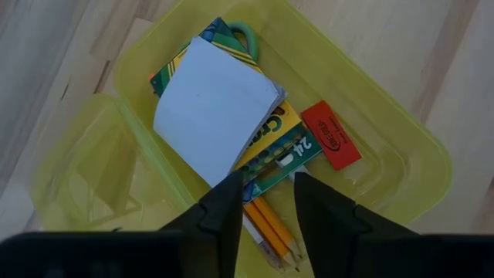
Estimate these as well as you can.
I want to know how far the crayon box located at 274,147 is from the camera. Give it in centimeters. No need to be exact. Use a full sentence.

The camera is separated from the crayon box located at 274,147 by 17 cm.

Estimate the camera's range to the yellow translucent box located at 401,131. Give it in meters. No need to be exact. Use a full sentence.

Looking through the camera, the yellow translucent box located at 401,131 is about 0.19 m away.

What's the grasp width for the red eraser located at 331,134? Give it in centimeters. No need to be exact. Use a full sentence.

The span of the red eraser located at 331,134 from edge to edge is 2 cm.

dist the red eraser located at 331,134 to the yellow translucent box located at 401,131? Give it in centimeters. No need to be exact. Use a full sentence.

distance from the red eraser located at 331,134 to the yellow translucent box located at 401,131 is roughly 6 cm

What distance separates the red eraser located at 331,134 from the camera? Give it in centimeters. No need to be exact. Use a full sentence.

The z-distance from the camera to the red eraser located at 331,134 is 18 cm.

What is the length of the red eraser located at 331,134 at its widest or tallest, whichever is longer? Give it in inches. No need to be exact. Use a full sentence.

The estimate for the length of the red eraser located at 331,134 is 2 in.

